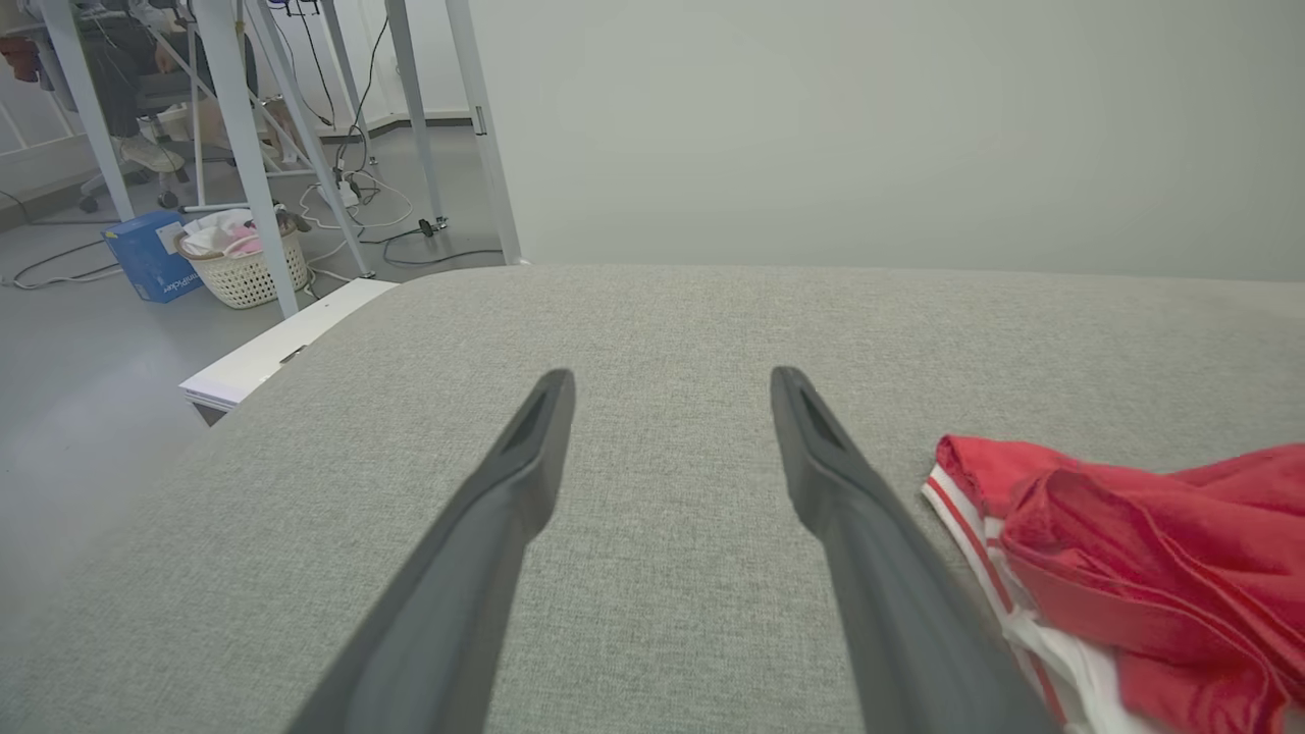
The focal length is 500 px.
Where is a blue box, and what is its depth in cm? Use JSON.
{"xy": [143, 238], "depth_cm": 123.3}
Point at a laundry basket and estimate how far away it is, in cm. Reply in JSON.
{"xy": [238, 278], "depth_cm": 118.0}
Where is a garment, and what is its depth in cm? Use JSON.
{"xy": [1153, 557], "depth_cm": 14.8}
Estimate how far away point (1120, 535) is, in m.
0.155
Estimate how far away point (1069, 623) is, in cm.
15.9
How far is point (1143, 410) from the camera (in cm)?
25.5
